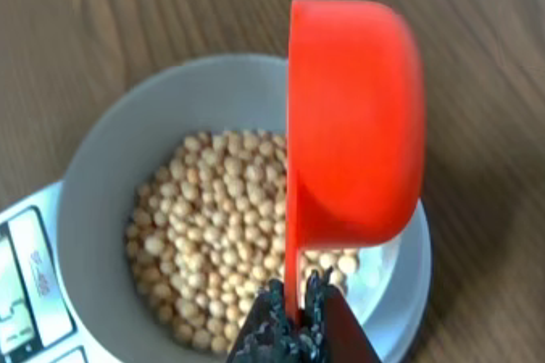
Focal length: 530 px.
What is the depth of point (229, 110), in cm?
21.8
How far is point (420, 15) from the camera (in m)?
0.303
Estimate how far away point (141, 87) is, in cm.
19.9
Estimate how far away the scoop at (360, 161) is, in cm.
10.3
